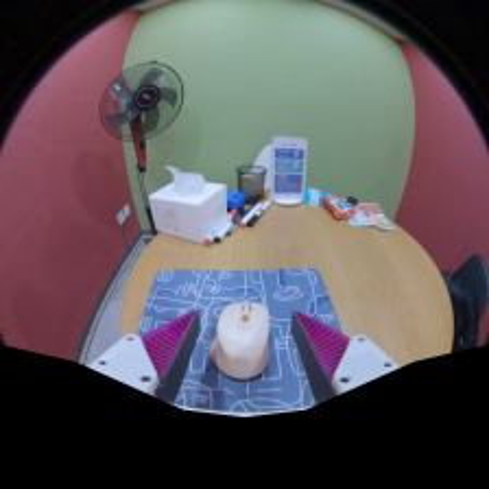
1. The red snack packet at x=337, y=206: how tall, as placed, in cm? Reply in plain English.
The red snack packet at x=337, y=206 stands 3 cm high.
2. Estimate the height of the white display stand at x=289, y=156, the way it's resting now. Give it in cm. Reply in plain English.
As it sits, the white display stand at x=289, y=156 is 19 cm tall.
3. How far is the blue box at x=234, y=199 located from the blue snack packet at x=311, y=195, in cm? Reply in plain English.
Measured in 3D, the distance from the blue box at x=234, y=199 to the blue snack packet at x=311, y=195 is 29 cm.
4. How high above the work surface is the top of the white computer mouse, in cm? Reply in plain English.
The top of the white computer mouse is 5 cm above the work surface.
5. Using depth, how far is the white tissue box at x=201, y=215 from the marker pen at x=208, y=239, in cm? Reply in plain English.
As the crow flies, the white tissue box at x=201, y=215 to the marker pen at x=208, y=239 is 6 cm.
